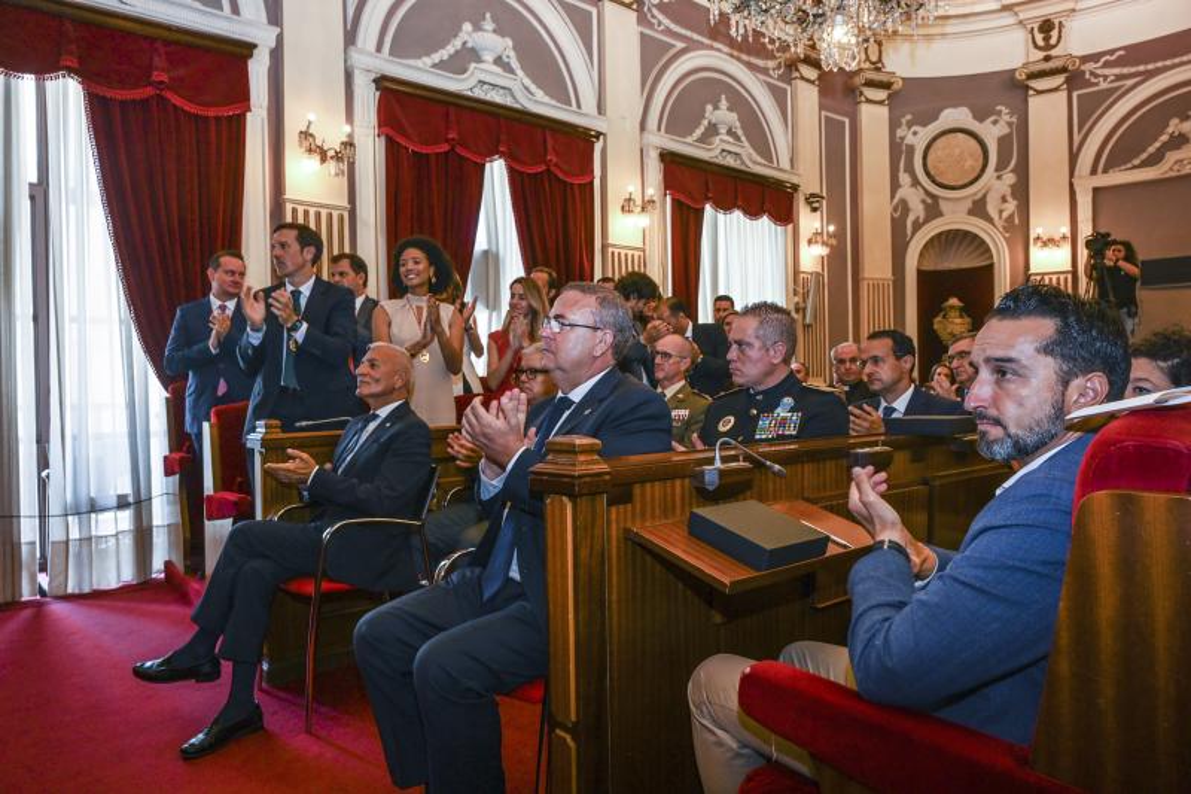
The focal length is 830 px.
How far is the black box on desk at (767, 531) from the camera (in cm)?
173.4
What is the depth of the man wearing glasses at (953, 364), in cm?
431.6
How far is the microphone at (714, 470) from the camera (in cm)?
194.9
